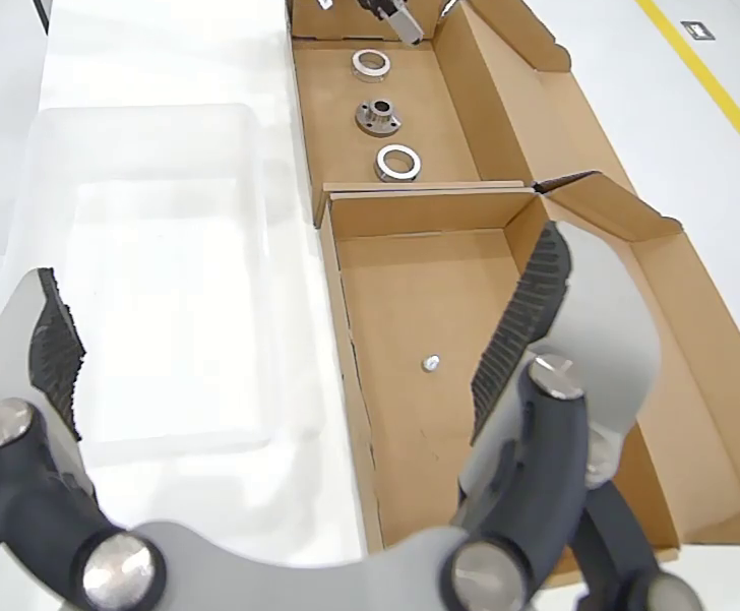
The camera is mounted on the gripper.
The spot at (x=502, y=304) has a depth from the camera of 50.8cm.
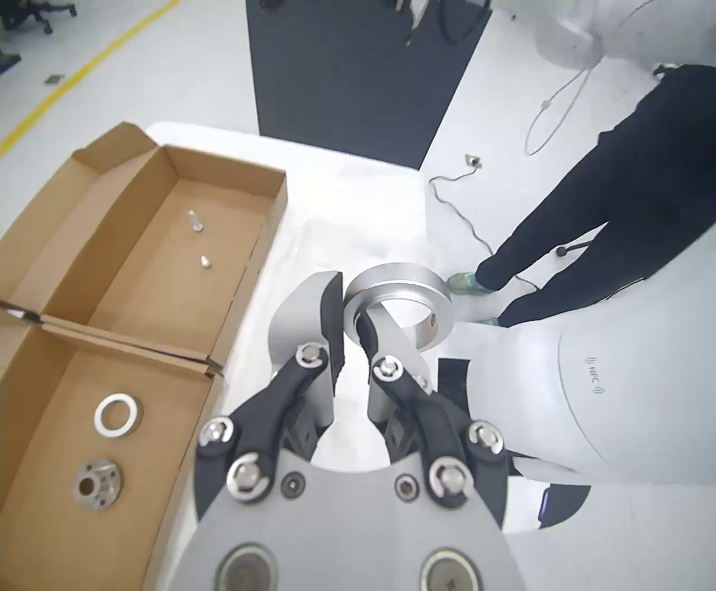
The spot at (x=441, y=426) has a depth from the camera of 7.2cm.
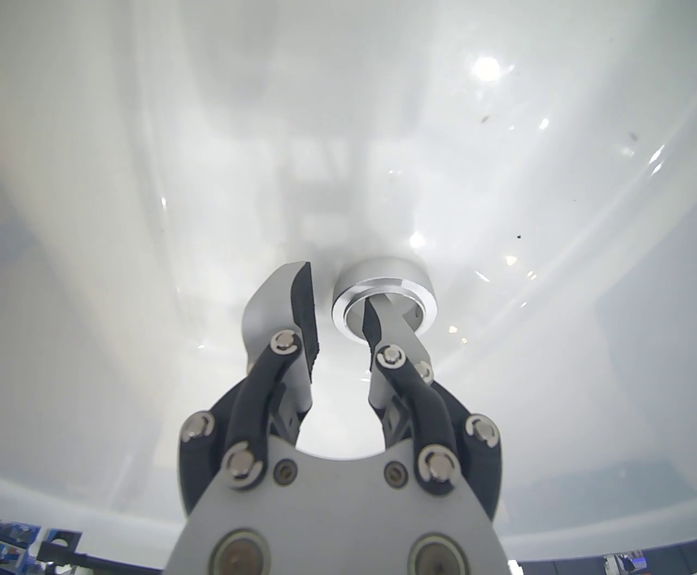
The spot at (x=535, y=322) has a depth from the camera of 14.0cm.
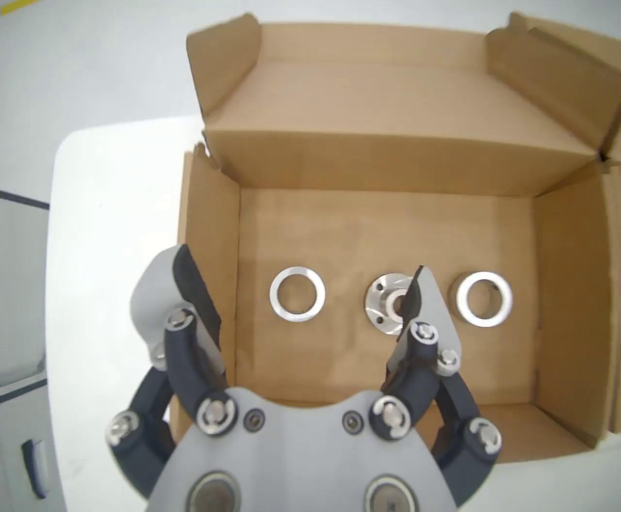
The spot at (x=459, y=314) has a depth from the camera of 20.4cm.
